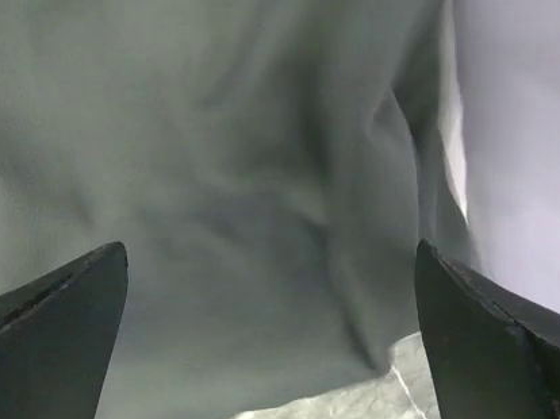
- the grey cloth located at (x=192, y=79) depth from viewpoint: 210 millimetres
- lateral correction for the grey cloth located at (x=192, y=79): left
